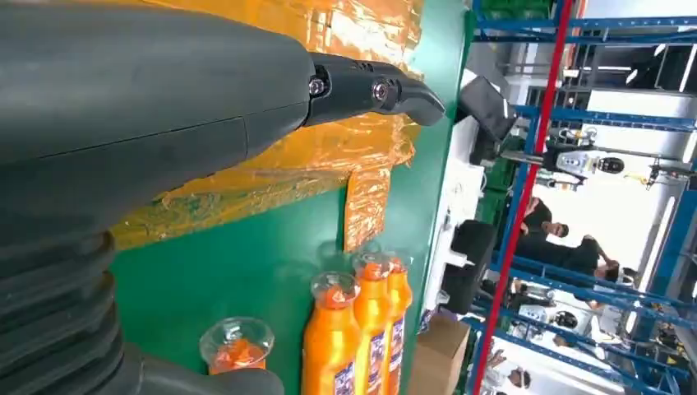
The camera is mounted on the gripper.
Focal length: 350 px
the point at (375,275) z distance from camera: 53.5 cm
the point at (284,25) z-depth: 32.1 cm
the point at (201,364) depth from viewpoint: 32.6 cm
